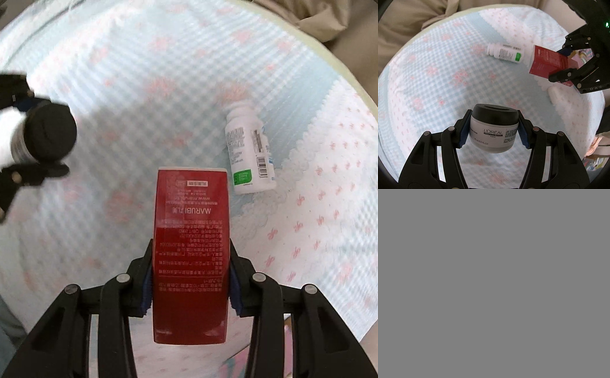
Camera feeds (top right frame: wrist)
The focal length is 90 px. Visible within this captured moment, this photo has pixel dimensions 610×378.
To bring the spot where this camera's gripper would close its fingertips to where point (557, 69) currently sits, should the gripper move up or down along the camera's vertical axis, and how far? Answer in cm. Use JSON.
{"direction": "up", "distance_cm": 7.4}

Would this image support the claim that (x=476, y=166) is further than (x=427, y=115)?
No

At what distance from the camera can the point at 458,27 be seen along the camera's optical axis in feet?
1.023

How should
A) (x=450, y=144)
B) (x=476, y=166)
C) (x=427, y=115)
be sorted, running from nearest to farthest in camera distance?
(x=450, y=144)
(x=476, y=166)
(x=427, y=115)

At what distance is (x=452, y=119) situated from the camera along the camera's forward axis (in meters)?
0.213

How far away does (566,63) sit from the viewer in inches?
4.93

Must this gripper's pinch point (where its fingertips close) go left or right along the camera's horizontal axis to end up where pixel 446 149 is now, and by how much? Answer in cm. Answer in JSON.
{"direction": "left", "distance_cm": 3.7}

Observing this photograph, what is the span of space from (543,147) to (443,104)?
24.7 cm

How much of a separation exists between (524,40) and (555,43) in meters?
0.192

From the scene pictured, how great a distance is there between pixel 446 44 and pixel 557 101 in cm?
45.5

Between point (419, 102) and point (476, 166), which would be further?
point (419, 102)

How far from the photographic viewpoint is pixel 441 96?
0.227 m

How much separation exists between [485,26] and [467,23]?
0.092 meters

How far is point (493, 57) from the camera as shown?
0.911 ft

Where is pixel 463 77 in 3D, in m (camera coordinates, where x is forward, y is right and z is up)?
(0.249, -0.090, 0.040)

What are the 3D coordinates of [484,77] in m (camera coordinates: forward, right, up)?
(0.255, -0.028, 0.038)

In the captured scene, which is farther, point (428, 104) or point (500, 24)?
point (500, 24)

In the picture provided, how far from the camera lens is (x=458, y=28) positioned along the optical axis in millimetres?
310

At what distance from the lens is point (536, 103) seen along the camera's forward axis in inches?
9.72

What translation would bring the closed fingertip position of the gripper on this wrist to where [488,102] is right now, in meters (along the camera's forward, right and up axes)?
(0.104, -0.016, 0.004)

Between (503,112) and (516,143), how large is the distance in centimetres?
18.0

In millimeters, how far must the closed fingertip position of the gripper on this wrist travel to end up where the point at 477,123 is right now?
47

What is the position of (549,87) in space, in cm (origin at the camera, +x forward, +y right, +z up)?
(26.5, 18.6, 1.1)

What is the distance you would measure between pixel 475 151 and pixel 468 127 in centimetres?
15.3

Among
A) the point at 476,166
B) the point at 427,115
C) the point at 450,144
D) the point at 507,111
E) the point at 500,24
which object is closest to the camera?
the point at 450,144

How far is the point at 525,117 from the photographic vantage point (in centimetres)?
23.2

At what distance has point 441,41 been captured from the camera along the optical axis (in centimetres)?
28.3
